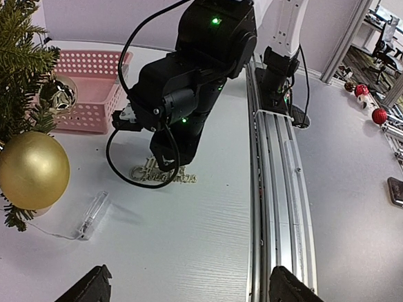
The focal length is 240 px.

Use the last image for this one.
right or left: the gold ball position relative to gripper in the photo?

left

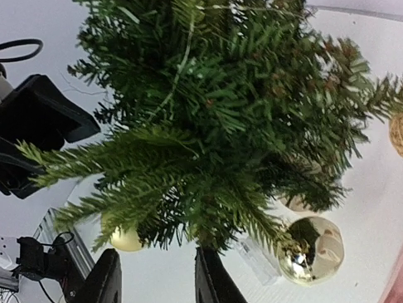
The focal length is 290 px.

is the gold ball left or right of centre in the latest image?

right

